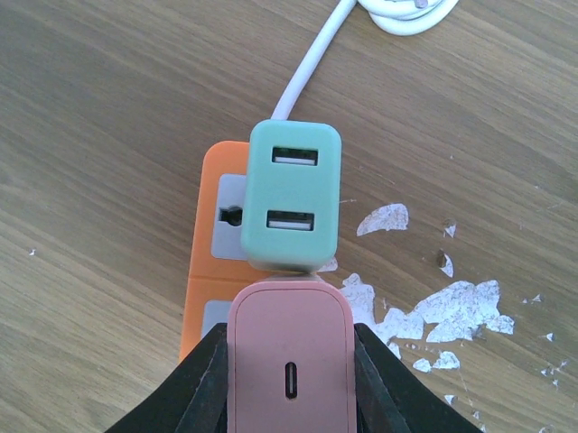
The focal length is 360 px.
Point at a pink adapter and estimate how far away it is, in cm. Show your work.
Pixel: (290, 328)
Endpoints: (229, 355), (353, 354)
Apparent span = √((353 − 229)² + (355 − 354)²) = 124 px
True span ≈ 2.8 cm
Depth = focal length × true span / apparent span = 360 × 2.8 / 124 = 8.1 cm
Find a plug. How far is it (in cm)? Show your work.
Pixel: (290, 227)
Endpoints: (246, 193), (339, 199)
Apparent span = √((339 − 246)² + (199 − 193)²) = 93 px
True span ≈ 2.5 cm
Depth = focal length × true span / apparent span = 360 × 2.5 / 93 = 9.7 cm
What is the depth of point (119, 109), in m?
0.18
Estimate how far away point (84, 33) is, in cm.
18.4
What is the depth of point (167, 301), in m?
0.16
